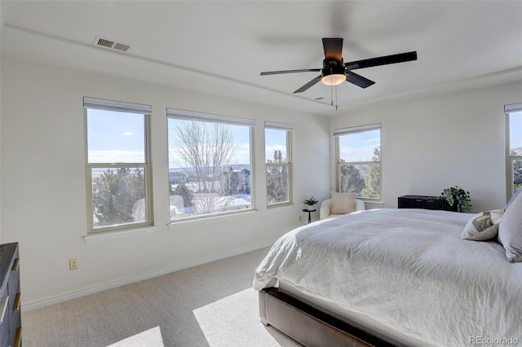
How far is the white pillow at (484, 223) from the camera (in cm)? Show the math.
Opposite edges: (460, 238), (503, 210)
Actual size ≈ 33.7 cm
Size in pixels = √((503 - 460)² + (238 - 210)²) = 51 px
Focal length ≈ 260 px
Distance = focal length · actual size / size in pixels = 260 · 33.7 / 51 = 171.8 cm
